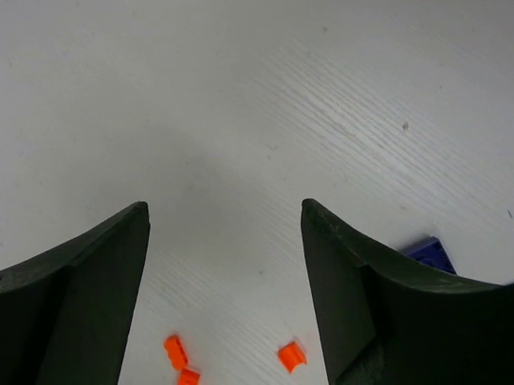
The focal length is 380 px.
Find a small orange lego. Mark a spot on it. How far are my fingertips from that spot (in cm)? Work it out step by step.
Where the fingertips would meet: at (224, 208), depth ≈ 14.9 cm
Small orange lego: at (175, 351), depth ≈ 29.4 cm
Ahead = object depth − fingertip depth = 29.4 − 14.9 = 14.5 cm
Right of the fingertips ≈ -4.4 cm
Down from the fingertips ≈ 13.2 cm
Total distance = √(ahead² + right² + down²) = √(14.5² + (-4.4)² + 13.2²) = 20.1 cm
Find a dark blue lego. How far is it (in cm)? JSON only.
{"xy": [429, 252], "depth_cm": 26.7}
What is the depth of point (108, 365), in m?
0.100
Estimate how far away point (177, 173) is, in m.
0.293
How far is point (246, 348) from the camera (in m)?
0.293
